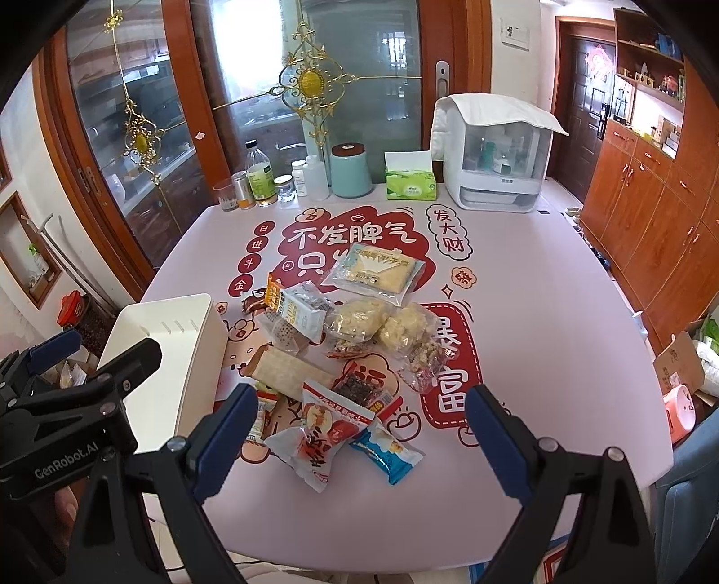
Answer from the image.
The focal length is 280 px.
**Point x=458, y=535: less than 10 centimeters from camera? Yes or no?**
no

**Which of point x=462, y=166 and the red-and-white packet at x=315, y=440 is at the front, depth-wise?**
Looks like the red-and-white packet at x=315, y=440.

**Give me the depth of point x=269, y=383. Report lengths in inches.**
I'd say 13.7 inches.

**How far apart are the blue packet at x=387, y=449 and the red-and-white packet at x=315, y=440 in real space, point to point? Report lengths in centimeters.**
My estimate is 8.5 centimeters.

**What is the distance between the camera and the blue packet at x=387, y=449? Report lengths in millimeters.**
Looks like 291 millimeters.

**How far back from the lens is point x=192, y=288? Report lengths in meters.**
Somewhere near 0.531 meters.

